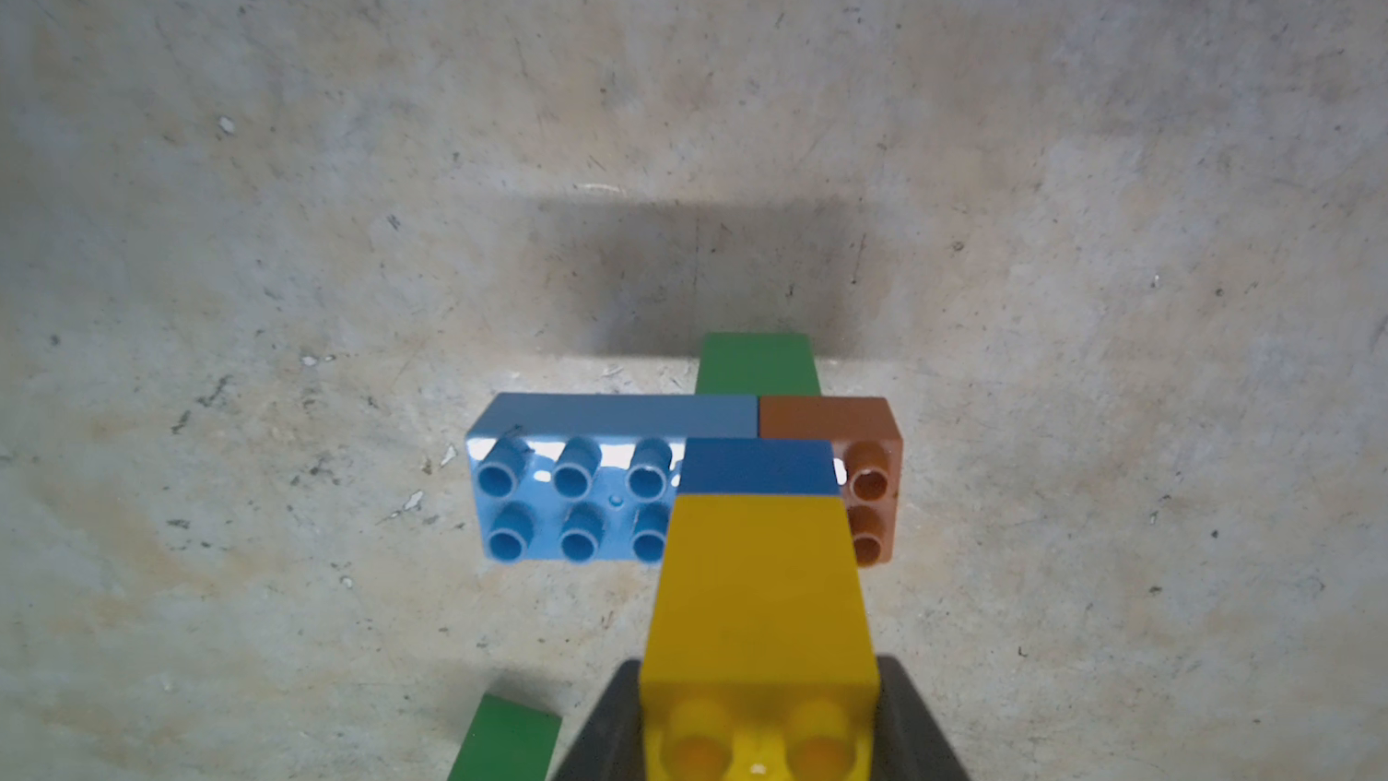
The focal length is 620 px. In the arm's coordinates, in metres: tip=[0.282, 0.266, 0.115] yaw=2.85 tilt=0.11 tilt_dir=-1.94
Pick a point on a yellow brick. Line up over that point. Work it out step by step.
Yellow brick: at (761, 680)
Going straight down, the gripper lands at: (771, 672)
Error right in the picture ≈ -0.002 m
Error up in the picture ≈ 0.009 m
Picture right, in the arm's axes = (cos(yaw), sin(yaw)) = (cos(2.85), sin(2.85)) = (-0.958, 0.287)
Picture up, in the arm's axes = (-sin(yaw), cos(yaw)) = (-0.287, -0.958)
Move = error right × picture right + error up × picture up = -0.002 × (-0.958, 0.287) + 0.009 × (-0.287, -0.958) = (-0.001, -0.009) m
Target = tip + move = (0.282, 0.266) + (-0.001, -0.009) = (0.281, 0.257) m
Distance to move = √((-0.001)² + (-0.009)²) = 0.009 m
Lined up before moving (within 0.02 m)? 0.009 < 0.02, so yes
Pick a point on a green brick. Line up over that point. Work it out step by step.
Green brick: at (749, 361)
Going straight down, the gripper lands at: (771, 672)
Error right in the picture ≈ -0.006 m
Error up in the picture ≈ 0.009 m
Picture right, in the arm's axes = (cos(yaw), sin(yaw)) = (cos(2.85), sin(2.85)) = (-0.958, 0.287)
Picture up, in the arm's axes = (-sin(yaw), cos(yaw)) = (-0.287, -0.958)
Move = error right × picture right + error up × picture up = -0.006 × (-0.958, 0.287) + 0.009 × (-0.287, -0.958) = (0.003, -0.010) m
Target = tip + move = (0.282, 0.266) + (0.003, -0.010) = (0.285, 0.256) m
Distance to move = √(0.003² + (-0.010)²) = 0.010 m
Lined up before moving (within 0.02 m)? 0.010 < 0.02, so yes
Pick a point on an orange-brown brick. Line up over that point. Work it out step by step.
Orange-brown brick: at (853, 423)
Going straight down, the gripper lands at: (771, 672)
Error right in the picture ≈ 0.020 m
Error up in the picture ≈ 0.008 m
Picture right, in the arm's axes = (cos(yaw), sin(yaw)) = (cos(2.85), sin(2.85)) = (-0.958, 0.287)
Picture up, in the arm's axes = (-sin(yaw), cos(yaw)) = (-0.287, -0.958)
Move = error right × picture right + error up × picture up = 0.020 × (-0.958, 0.287) + 0.008 × (-0.287, -0.958) = (-0.021, -0.002) m
Target = tip + move = (0.282, 0.266) + (-0.021, -0.002) = (0.261, 0.264) m
Distance to move = √((-0.021)² + (-0.002)²) = 0.021 m
Lined up before moving (within 0.02 m)? 0.021 ≥ 0.02, so no
